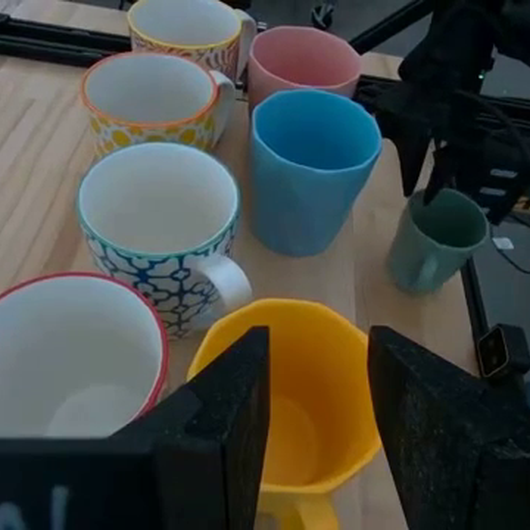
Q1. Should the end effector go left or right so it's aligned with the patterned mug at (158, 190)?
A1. I'd say left.

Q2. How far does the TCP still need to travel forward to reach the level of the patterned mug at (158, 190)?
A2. 6.7 in or so.

